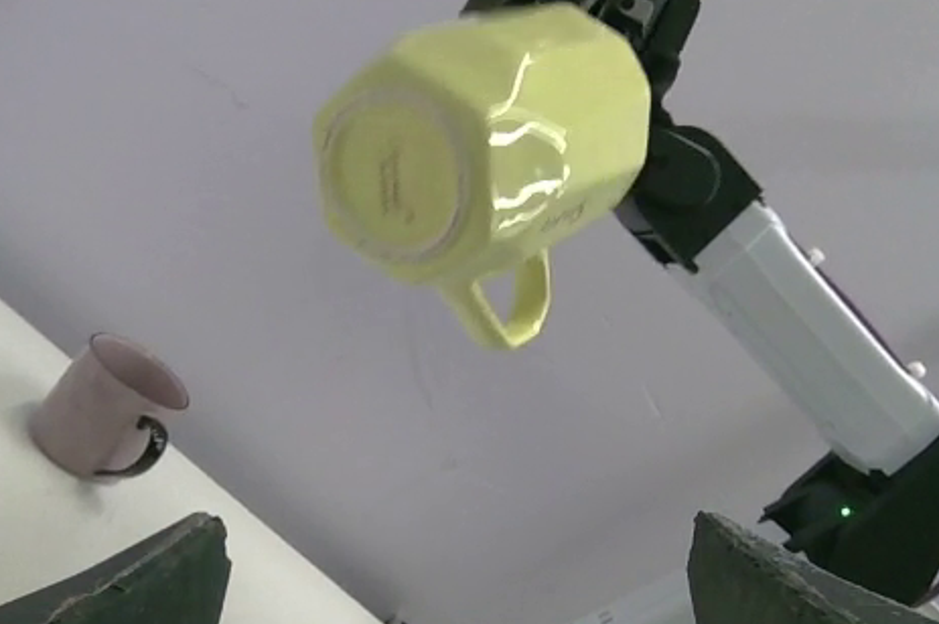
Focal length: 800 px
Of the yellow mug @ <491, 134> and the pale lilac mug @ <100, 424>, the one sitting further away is the pale lilac mug.
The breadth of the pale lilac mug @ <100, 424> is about 0.093 metres.
